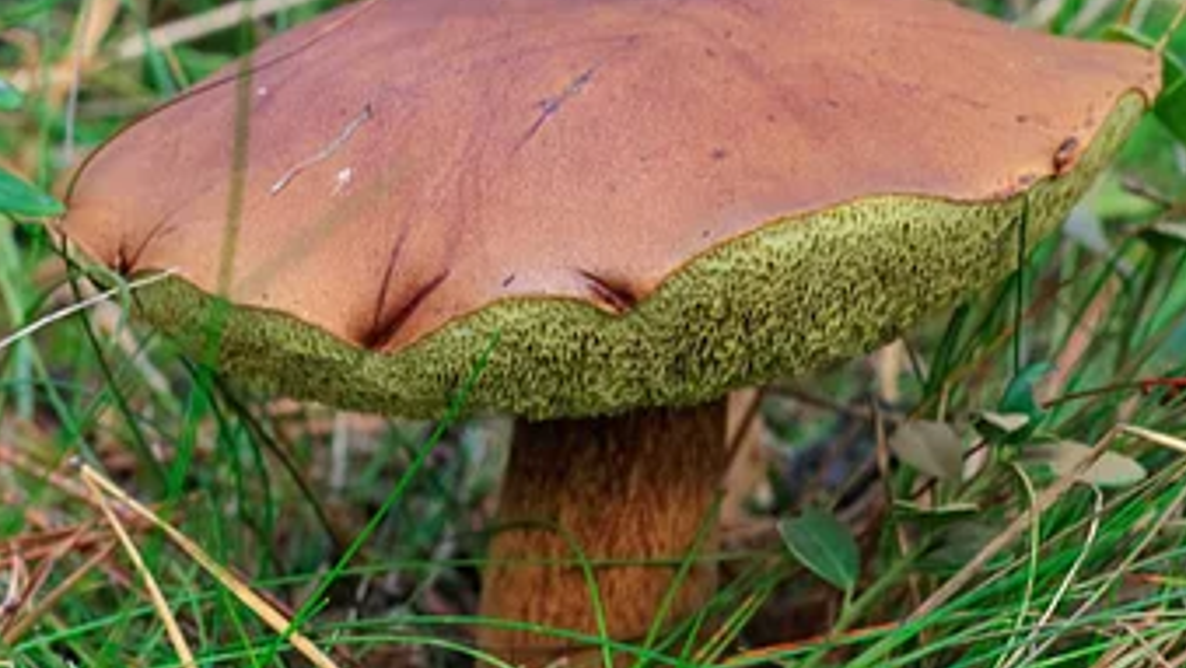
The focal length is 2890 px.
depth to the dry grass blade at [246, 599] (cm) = 33.5
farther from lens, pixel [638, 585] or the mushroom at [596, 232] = pixel [638, 585]
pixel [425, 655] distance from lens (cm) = 38.0
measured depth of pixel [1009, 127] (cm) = 31.3
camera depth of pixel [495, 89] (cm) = 31.6
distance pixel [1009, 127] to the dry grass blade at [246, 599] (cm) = 10.4
